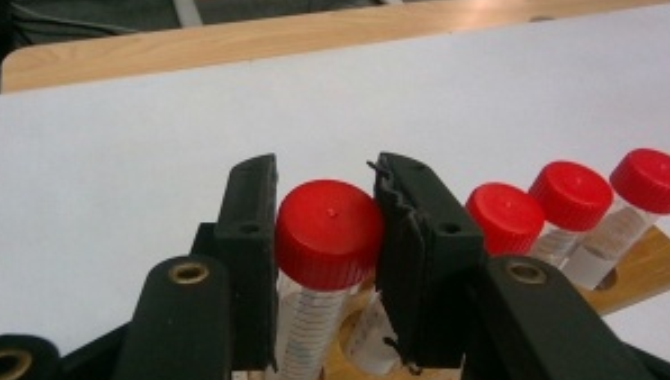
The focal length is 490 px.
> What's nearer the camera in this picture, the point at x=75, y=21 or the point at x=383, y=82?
point at x=383, y=82
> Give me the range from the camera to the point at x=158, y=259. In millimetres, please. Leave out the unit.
262
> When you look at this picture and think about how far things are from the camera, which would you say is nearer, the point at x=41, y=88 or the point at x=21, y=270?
point at x=21, y=270
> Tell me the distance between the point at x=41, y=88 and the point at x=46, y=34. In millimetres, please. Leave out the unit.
1385
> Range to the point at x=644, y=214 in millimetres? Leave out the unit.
167
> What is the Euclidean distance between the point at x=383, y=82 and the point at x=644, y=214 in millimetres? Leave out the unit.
266
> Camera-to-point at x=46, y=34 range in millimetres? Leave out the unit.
1457
